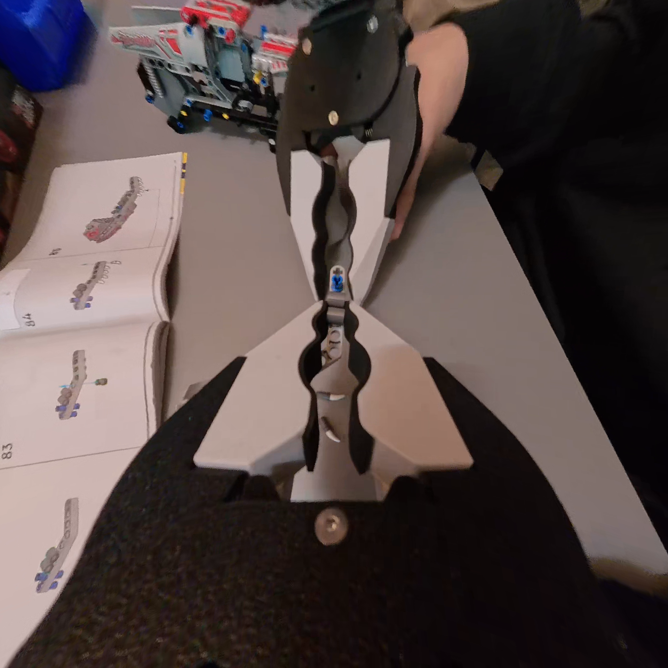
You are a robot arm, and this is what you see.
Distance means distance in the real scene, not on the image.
pixel (446, 45) to pixel (189, 88) straight line:
24 centimetres
pixel (30, 83) to pixel (324, 74) straight line:
40 centimetres
pixel (544, 68) to pixel (244, 179) straight line:
25 centimetres
farther item, pixel (244, 179) vs pixel (30, 83):
Pixel (30, 83)
camera depth of pixel (324, 74):
16 centimetres
more remote of pixel (189, 88) and pixel (544, 68):
Pixel (189, 88)
pixel (523, 476)/pixel (446, 45) farther from lens:
Pixel (446, 45)
